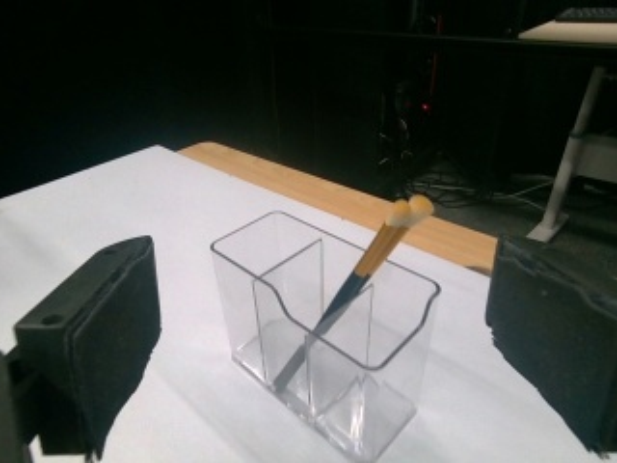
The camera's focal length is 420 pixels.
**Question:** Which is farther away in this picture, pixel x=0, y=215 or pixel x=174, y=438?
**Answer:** pixel x=0, y=215

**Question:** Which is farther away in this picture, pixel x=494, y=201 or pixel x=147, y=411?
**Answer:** pixel x=494, y=201

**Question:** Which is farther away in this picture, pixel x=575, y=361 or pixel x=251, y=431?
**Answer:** pixel x=251, y=431

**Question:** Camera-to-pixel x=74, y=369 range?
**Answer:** 6.0 centimetres

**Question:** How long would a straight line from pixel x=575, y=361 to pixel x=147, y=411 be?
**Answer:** 27.1 centimetres

